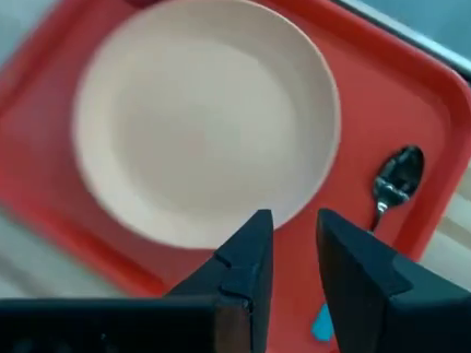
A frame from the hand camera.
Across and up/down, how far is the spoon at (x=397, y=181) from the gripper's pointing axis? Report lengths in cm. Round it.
12 cm to the right, then 8 cm down
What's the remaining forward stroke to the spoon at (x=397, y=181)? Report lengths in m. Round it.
0.22 m
